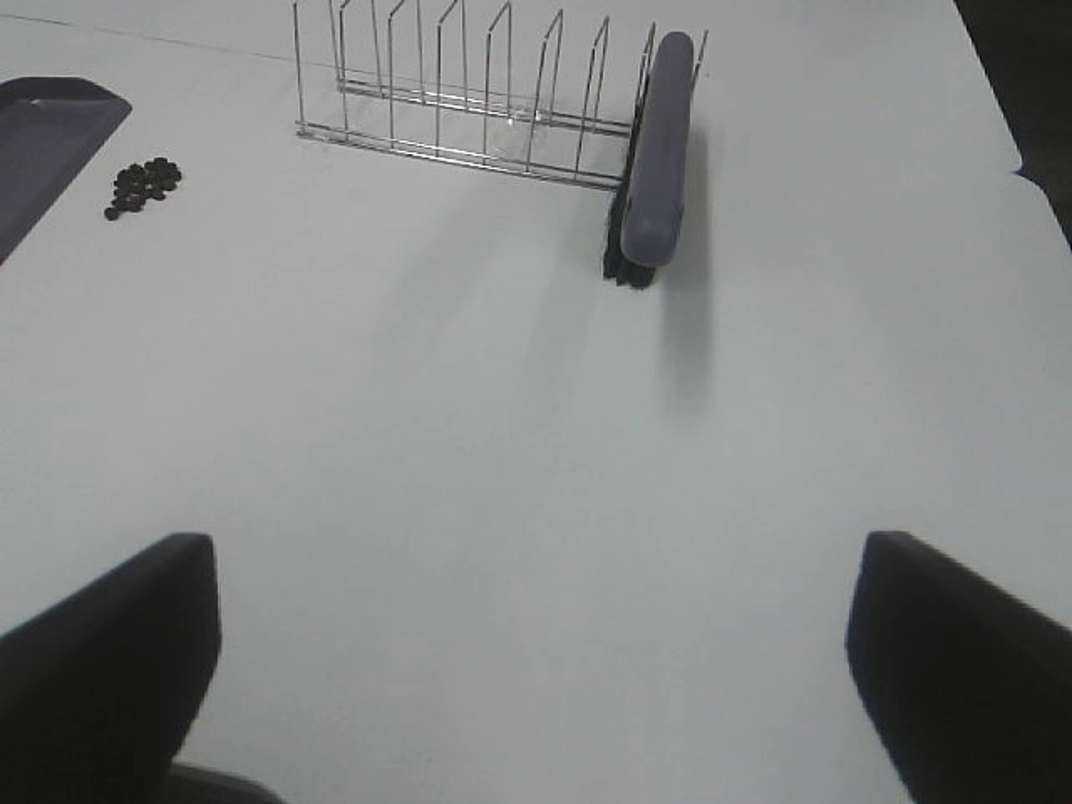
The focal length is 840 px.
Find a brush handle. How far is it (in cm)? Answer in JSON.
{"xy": [657, 180], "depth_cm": 40.8}
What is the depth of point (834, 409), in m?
0.500
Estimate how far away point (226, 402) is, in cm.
46.5
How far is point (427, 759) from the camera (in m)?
0.344
